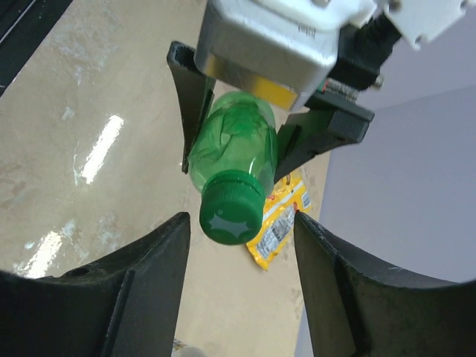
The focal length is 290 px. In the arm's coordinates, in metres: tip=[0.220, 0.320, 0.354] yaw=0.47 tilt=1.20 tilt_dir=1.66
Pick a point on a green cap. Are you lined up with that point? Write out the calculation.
Green cap: pixel (233, 197)
Spot straight below the gripper: (241, 218)
Gap right in the picture ≈ -0.017 m
Gap up in the picture ≈ 0.007 m
Picture right, in the arm's axes = (cos(yaw), sin(yaw)) = (cos(0.47), sin(0.47)) = (0.892, 0.453)
Picture up, in the arm's axes = (-sin(yaw), cos(yaw)) = (-0.453, 0.892)
Move = gap right × picture right + gap up × picture up = -0.017 × (0.892, 0.453) + 0.007 × (-0.453, 0.892) = (-0.018, -0.001) m
Target = tip + move = (0.220, 0.320) + (-0.018, -0.001) = (0.202, 0.319) m
Distance to move = √((-0.018)² + (-0.001)²) = 0.018 m
Lined up (within 0.02 m)? 0.018 < 0.02, so yes
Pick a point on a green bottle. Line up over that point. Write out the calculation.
Green bottle: pixel (233, 155)
Spot straight below the gripper: (241, 218)
Gap right in the picture ≈ 0.005 m (measured parallel to the ground, though from here the point appears left of the landing spot)
Gap up in the picture ≈ 0.036 m
Picture right, in the arm's axes = (cos(yaw), sin(yaw)) = (cos(0.47), sin(0.47)) = (0.892, 0.453)
Picture up, in the arm's axes = (-sin(yaw), cos(yaw)) = (-0.453, 0.892)
Move = gap right × picture right + gap up × picture up = 0.005 × (0.892, 0.453) + 0.036 × (-0.453, 0.892) = (-0.012, 0.034) m
Target = tip + move = (0.220, 0.320) + (-0.012, 0.034) = (0.208, 0.354) m
Distance to move = √((-0.012)² + 0.034²) = 0.036 m
Lined up before moving (within 0.02 m)? 0.036 ≥ 0.02, so no
